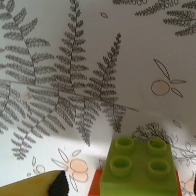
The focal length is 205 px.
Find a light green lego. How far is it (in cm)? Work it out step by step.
Location: (140, 180)
Endpoints: (102, 175), (177, 181)
Apparent span = √((177 − 102)² + (181 − 175)²) = 75 px
True span ≈ 3.1 cm
Distance = focal length × true span ÷ apparent span = 205 × 3.1 ÷ 75 = 8.5 cm
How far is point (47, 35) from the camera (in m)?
0.092
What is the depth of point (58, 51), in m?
0.094
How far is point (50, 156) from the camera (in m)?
0.118
